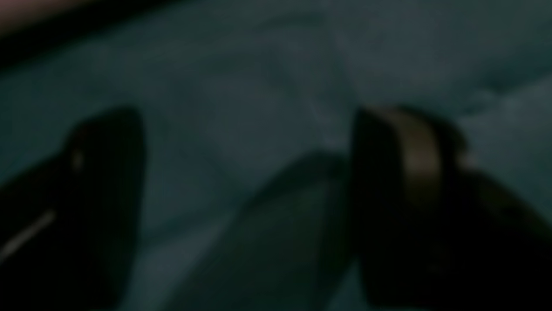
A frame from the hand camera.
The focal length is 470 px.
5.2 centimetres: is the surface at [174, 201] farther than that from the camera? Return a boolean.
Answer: true
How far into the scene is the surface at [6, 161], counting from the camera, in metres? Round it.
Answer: ~0.12 metres
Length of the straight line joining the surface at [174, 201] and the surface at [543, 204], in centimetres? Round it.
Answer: ~10 centimetres
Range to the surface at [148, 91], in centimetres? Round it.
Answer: ~12 centimetres
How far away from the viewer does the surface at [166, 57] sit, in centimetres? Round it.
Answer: ~12 centimetres
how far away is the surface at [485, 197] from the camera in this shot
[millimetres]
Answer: ~73 millimetres
